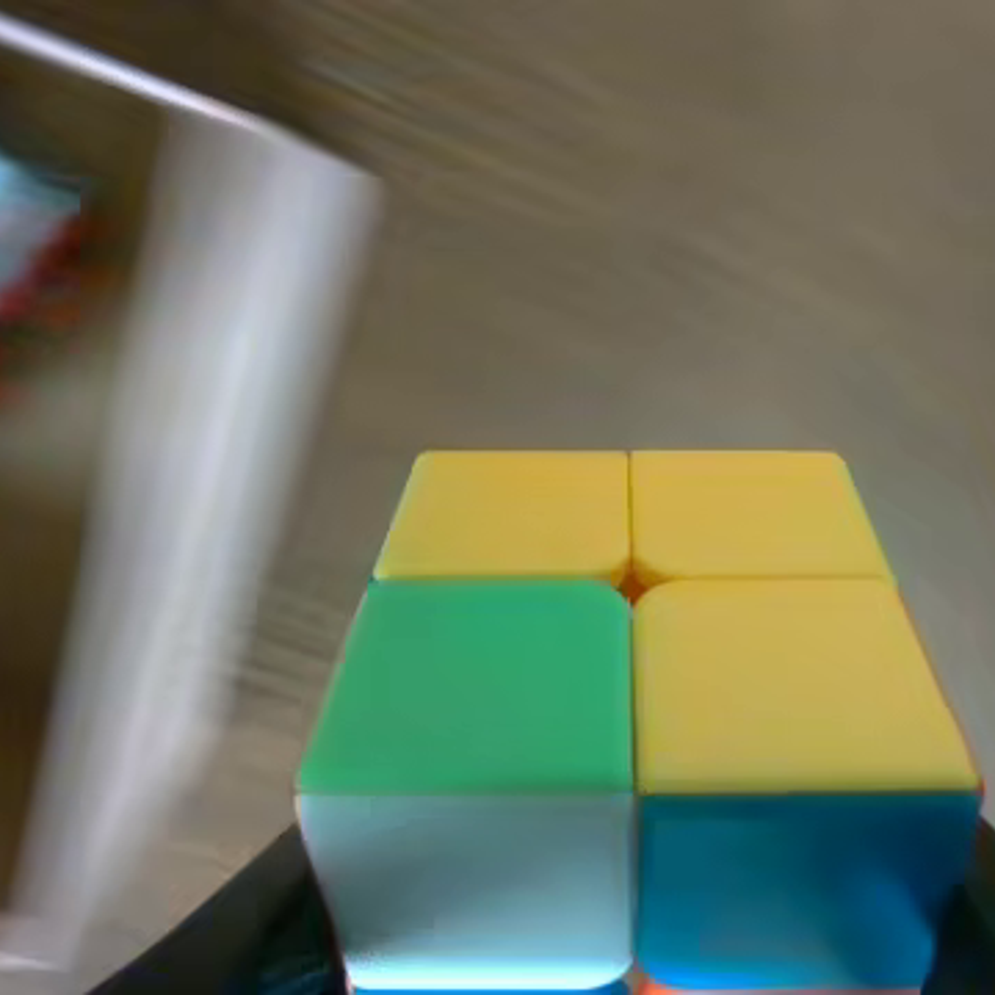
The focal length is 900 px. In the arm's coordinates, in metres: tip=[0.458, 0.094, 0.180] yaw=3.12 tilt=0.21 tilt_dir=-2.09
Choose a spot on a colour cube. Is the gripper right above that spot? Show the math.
Colour cube: at (645, 791)
Going straight down, the gripper lands at: (600, 823)
Gap right in the picture ≈ 0.001 m
Gap up in the picture ≈ 0.021 m
Picture right, in the arm's axes = (cos(yaw), sin(yaw)) = (cos(3.12), sin(3.12)) = (-1.000, 0.022)
Picture up, in the arm's axes = (-sin(yaw), cos(yaw)) = (-0.022, -1.000)
Move = gap right × picture right + gap up × picture up = 0.001 × (-1.000, 0.022) + 0.021 × (-0.022, -1.000) = (-0.001, -0.021) m
Target = tip + move = (0.458, 0.094) + (-0.001, -0.021) = (0.457, 0.073) m
Length of the move = √((-0.001)² + (-0.021)²) = 0.021 m
Lined up (within 0.02 m)? 0.021 ≥ 0.02, so no
